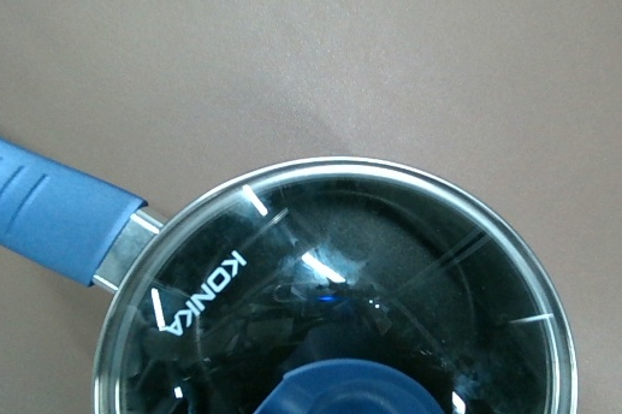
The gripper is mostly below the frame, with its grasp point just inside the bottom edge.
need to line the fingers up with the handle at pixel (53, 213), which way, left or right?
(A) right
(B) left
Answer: B
